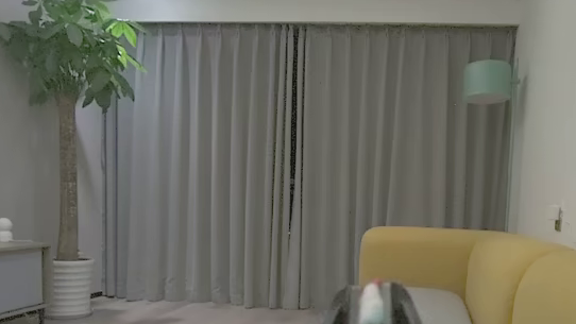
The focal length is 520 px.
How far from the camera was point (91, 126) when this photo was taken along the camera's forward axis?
4.04m

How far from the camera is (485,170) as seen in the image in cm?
350.4

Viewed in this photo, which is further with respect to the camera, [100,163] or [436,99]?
[100,163]

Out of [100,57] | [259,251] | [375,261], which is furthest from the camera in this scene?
[259,251]

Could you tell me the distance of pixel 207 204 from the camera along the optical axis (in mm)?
3952

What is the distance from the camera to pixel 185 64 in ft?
13.43

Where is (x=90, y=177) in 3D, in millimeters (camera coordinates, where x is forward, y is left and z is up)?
(3951, 1370, -131)

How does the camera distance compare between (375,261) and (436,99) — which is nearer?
(375,261)

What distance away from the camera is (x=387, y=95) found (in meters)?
3.73

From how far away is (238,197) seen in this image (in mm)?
3902

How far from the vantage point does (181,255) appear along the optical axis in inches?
155.71

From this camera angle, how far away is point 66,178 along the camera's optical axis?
343.0 cm

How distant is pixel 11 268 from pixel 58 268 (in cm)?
49.4

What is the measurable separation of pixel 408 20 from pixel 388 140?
808 millimetres

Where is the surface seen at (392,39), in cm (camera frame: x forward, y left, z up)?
(377.2, -73.3, 83.9)

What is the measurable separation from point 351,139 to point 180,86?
4.280 ft

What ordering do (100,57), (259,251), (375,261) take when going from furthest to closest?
(259,251)
(100,57)
(375,261)

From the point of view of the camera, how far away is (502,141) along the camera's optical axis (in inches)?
137.87

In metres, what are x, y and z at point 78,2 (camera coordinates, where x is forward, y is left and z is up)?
(3.372, 1.174, 0.883)

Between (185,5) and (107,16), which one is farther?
(185,5)

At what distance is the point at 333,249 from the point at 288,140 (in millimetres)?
836

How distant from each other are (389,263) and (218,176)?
1.64m

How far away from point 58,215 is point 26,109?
2.096 ft
